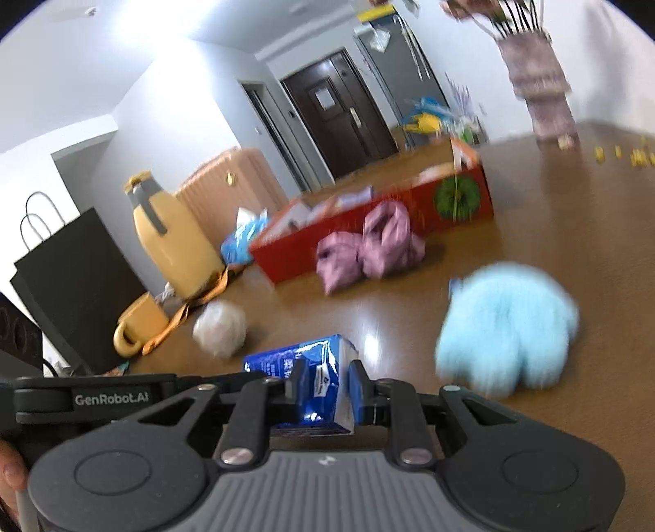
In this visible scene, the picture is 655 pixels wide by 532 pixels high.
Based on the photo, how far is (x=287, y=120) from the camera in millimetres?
3859

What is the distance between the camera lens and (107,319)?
52.0 centimetres

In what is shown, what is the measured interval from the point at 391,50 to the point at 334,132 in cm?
219.5

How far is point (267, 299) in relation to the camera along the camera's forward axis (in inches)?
16.34

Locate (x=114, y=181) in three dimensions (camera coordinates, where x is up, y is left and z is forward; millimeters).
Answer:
(1475, 2764, 3005)

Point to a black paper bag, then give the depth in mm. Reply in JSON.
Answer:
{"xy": [69, 278], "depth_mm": 454}

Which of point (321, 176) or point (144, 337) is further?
point (321, 176)

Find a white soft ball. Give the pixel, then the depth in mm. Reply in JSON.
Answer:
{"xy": [221, 332], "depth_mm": 310}

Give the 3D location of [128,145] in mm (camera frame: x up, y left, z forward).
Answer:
(1784, 2365, 2697)

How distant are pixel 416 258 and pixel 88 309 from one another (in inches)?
24.24

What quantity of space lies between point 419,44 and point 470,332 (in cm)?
311.6

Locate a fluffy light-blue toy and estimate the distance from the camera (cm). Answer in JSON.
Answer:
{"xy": [508, 327], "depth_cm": 14.8}

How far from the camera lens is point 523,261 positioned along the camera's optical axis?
22.3 centimetres

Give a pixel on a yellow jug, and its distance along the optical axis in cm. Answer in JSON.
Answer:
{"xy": [172, 237], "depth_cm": 58.6}

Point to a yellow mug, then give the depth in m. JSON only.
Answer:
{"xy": [138, 327], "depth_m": 0.518}

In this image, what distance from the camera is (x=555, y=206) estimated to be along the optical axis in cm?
25.8

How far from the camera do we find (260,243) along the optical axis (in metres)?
0.40

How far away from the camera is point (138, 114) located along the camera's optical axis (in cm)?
246.5

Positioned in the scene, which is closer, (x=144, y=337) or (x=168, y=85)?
(x=144, y=337)

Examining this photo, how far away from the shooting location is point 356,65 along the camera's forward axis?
11.726 feet

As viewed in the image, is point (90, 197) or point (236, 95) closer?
point (236, 95)

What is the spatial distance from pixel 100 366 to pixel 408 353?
58.7 cm
